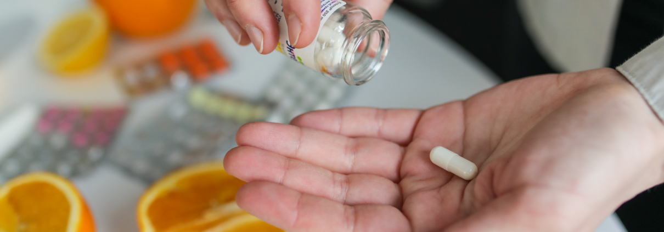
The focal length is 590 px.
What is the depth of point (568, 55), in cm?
34.2
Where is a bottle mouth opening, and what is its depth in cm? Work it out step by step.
Location: (365, 52)
Endpoints: (349, 84), (380, 21)
Size in pixels = √((380 − 349)² + (84 − 21)²) = 70 px
Physical size ≈ 3.2 cm
Depth = focal length × physical size / size in pixels = 590 × 3.2 / 70 = 27.0 cm
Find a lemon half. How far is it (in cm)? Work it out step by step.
Location: (76, 42)
Endpoints: (45, 67), (105, 17)
Size in pixels = √((105 − 45)² + (67 − 17)²) = 78 px
Physical size ≈ 5.1 cm
Depth = focal length × physical size / size in pixels = 590 × 5.1 / 78 = 38.6 cm
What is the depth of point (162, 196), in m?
0.267
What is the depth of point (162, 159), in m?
0.317
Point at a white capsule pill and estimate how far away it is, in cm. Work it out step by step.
Location: (453, 163)
Endpoints: (431, 151), (476, 175)
Size in pixels = √((476 − 431)² + (175 − 151)²) = 51 px
Physical size ≈ 2.1 cm
Depth = focal length × physical size / size in pixels = 590 × 2.1 / 51 = 24.3 cm
